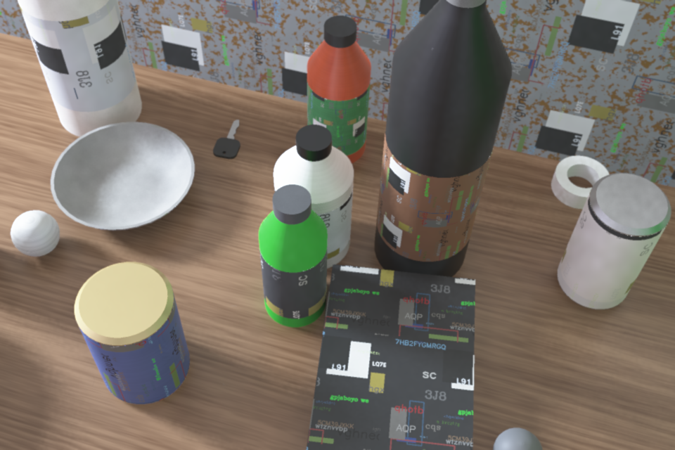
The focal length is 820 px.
Let me know the depth of the bottle near (294, 259). Tell me briefly. -> It's roughly 647 mm from the lens.
What distance separates the can near (612, 240) from the camera? Tell me briefly. -> About 666 mm from the camera.
Is the key near (228, 144) more in the foreground than the surface at (578, 131)? Reply YES or NO. -> YES.
Tell me how far into the scene the surface at (140, 306) sits, measured from the camera. Tell me briefly. -> Its depth is about 612 mm.
Along the viewing direction, how far away is the surface at (365, 46)? Tell me briefly. -> Roughly 1076 mm from the viewpoint.
Quick one: depth of the surface at (661, 219)? Tell me briefly. -> Approximately 659 mm.
Tell me the distance from the viewpoint to the surface at (370, 262). Tell me briefly. -> It's 775 mm away.
